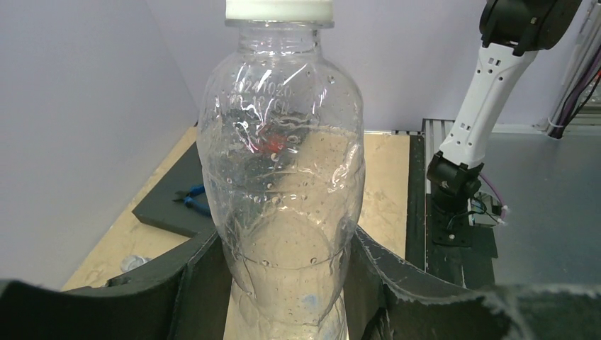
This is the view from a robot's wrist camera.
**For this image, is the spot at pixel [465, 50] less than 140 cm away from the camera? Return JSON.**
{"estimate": true}

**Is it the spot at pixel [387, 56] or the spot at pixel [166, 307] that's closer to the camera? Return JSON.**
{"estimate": "spot at pixel [166, 307]"}

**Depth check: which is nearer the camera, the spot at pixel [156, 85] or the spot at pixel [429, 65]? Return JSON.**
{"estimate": "spot at pixel [429, 65]"}

